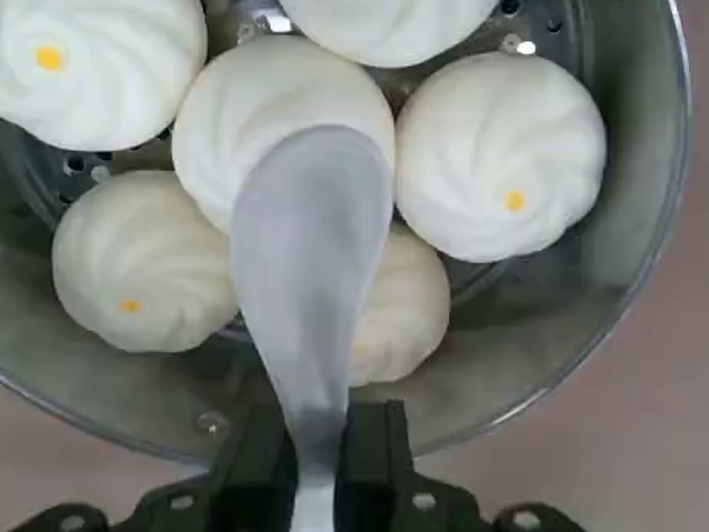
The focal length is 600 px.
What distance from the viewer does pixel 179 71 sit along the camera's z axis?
193 millimetres

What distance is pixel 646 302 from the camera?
0.46 meters

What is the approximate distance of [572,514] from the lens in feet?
2.09

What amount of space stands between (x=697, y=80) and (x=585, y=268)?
0.22 meters

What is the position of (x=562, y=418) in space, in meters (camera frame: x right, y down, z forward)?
(0.190, 0.140, 0.544)

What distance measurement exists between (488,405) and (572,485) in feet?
1.45

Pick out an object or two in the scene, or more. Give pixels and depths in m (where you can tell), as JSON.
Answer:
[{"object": "white spoon", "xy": [311, 254]}, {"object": "shiny steel steamer", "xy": [642, 54], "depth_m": 0.170}]

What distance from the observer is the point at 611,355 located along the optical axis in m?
0.50

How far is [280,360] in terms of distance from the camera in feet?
0.46

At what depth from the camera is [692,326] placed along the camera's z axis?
1.573ft

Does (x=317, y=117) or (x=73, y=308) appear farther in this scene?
(x=73, y=308)

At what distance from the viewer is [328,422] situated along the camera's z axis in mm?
138

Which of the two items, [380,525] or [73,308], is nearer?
[380,525]

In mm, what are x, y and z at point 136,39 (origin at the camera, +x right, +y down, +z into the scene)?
(-67, -69, 179)

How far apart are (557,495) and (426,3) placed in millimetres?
579

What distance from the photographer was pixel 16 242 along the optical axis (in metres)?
0.25

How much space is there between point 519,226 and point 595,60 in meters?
0.07

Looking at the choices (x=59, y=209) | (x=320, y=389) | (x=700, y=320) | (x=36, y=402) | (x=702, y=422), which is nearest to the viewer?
(x=320, y=389)
